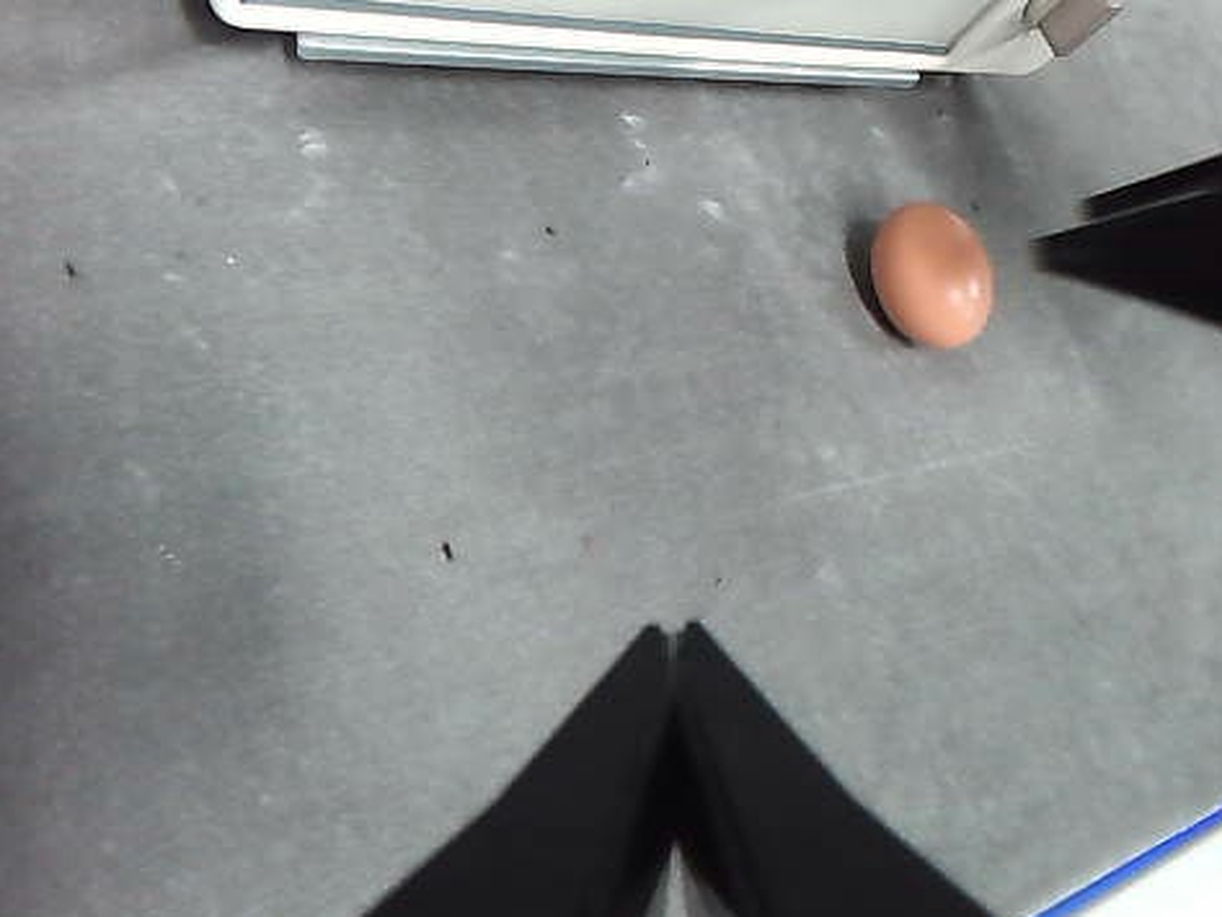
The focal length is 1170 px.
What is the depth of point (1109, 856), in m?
0.394
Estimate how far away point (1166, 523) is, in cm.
48.8
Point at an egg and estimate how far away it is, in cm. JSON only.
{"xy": [928, 262], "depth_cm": 44.6}
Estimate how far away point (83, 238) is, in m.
0.319
